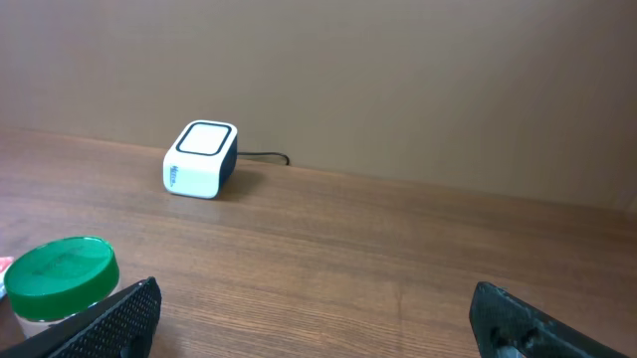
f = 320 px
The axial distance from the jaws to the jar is 4.0 inches.
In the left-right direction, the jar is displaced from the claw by 7.0 inches left.
